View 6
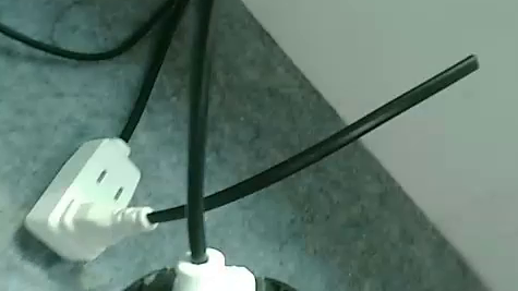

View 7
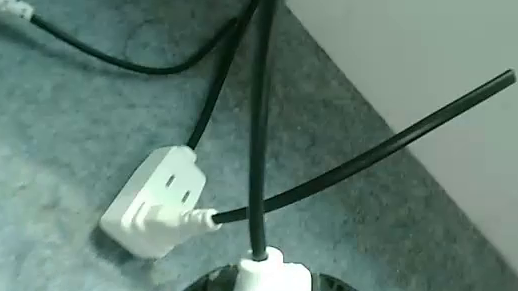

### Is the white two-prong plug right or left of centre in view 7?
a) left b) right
a) left

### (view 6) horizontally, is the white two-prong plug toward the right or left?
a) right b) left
b) left

